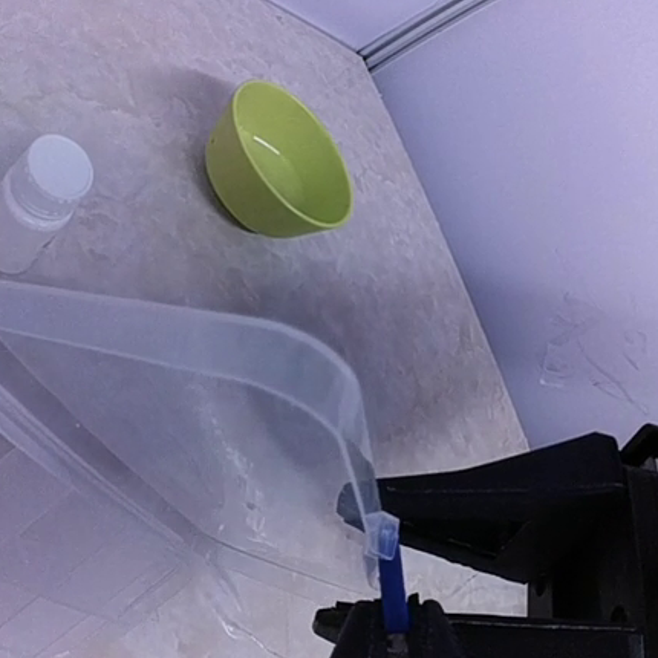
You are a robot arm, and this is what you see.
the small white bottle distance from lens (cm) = 15.6
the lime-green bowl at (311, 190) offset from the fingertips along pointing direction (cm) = 32.6
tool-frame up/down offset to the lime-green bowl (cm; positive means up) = +2.7
